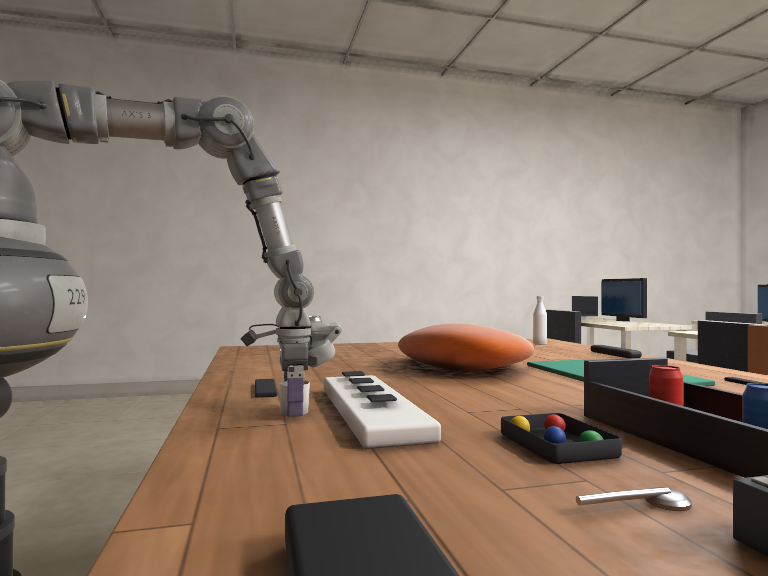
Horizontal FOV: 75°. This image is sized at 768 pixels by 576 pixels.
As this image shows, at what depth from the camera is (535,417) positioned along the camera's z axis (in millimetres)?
871

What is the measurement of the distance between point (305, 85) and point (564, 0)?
2.530 metres

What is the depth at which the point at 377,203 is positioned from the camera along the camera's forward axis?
17.440ft

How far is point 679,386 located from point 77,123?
110.3 cm

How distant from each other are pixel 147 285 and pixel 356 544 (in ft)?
16.020

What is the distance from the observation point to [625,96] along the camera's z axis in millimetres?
6112

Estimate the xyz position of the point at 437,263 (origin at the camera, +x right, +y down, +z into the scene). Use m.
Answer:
(0.590, -0.270, 5.487)

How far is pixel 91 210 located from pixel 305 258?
6.618 feet

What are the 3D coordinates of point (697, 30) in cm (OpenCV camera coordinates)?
(289.8, -238.1, 460.0)

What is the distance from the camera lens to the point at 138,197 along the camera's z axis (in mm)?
4725

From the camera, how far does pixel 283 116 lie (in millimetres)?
5068

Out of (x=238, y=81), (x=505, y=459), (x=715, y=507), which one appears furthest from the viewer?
(x=238, y=81)

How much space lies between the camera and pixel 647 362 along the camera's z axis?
3.281ft

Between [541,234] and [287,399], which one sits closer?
[287,399]

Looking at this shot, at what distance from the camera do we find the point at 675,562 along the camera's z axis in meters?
0.454

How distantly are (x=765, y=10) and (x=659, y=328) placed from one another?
2.926 meters

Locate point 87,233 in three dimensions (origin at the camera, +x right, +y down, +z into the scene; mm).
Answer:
(-2750, -505, 4614)

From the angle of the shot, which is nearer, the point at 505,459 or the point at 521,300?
the point at 505,459

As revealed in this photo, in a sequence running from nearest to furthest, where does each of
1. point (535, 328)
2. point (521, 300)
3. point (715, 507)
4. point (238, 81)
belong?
point (715, 507) → point (535, 328) → point (238, 81) → point (521, 300)

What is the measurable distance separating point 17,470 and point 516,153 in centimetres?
529.6

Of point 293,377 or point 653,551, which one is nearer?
point 653,551

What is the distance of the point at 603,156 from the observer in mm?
6030

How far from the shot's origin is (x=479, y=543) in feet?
1.597
